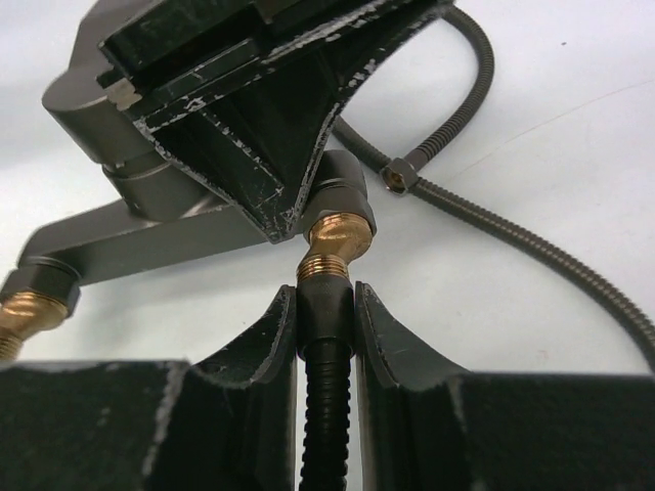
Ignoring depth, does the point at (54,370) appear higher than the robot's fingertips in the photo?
no
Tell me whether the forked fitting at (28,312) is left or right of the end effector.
left
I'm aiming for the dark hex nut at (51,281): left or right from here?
left
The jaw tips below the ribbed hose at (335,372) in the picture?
no
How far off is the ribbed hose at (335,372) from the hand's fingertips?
around 7.8 cm
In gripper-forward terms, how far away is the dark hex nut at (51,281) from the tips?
around 2.1 cm
